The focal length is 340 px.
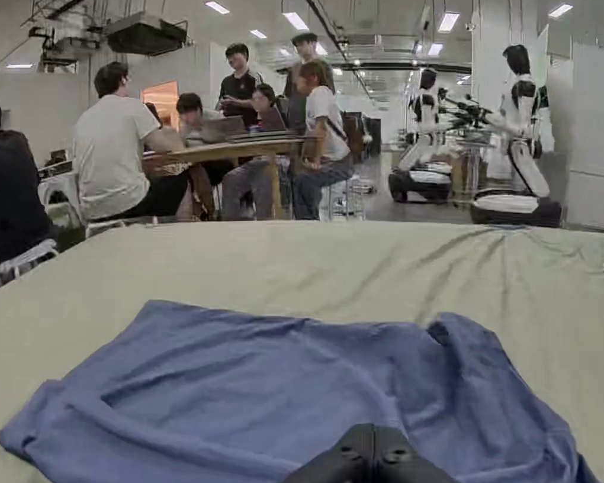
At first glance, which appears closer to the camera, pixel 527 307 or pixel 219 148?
pixel 527 307

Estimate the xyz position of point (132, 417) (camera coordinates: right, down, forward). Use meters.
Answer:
(-0.207, 0.190, 0.329)

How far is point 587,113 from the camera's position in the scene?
2.06 m

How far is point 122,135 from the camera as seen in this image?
159.6 centimetres

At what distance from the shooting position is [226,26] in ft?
22.55

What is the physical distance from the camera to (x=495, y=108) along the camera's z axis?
4777 millimetres

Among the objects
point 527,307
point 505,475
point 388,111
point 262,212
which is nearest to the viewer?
point 505,475

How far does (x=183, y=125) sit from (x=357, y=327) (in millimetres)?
2770

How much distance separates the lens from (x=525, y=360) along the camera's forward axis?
0.34 metres

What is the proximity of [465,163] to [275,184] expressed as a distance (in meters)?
3.11

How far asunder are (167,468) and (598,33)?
9.51 meters

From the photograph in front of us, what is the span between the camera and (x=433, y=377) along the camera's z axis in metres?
0.32

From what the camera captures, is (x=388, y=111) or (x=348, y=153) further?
(x=388, y=111)

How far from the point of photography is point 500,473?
0.643 feet

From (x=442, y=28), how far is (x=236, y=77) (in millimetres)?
5404

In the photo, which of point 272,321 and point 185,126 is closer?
point 272,321

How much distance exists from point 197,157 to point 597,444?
2.12m

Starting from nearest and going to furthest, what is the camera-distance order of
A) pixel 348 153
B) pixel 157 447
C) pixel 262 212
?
1. pixel 157 447
2. pixel 348 153
3. pixel 262 212

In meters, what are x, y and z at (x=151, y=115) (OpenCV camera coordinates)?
(-0.851, -0.695, 1.712)

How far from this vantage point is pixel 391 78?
24.658ft

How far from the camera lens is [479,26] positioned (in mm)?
4508

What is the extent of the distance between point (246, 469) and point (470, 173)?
4.41 m

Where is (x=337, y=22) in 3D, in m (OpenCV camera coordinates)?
(0.604, -5.615, 7.519)
